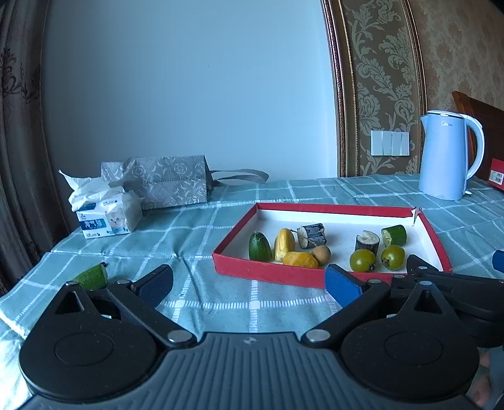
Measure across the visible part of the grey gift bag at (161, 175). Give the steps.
Real span ≈ 12.4 cm
Endpoints: (161, 156), (163, 207)
Span in the image = √((163 − 161)² + (207 − 156)²) = 51 px
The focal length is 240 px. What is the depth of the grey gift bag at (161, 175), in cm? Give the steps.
Distance = focal length × real span / span in the image = 240 × 12.4 / 51 = 58.4 cm
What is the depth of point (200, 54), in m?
0.682
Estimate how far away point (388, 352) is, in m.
0.047
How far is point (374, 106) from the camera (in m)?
0.678
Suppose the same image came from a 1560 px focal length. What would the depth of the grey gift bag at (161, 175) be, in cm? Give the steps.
Distance = focal length × real span / span in the image = 1560 × 12.4 / 51 = 379.3 cm
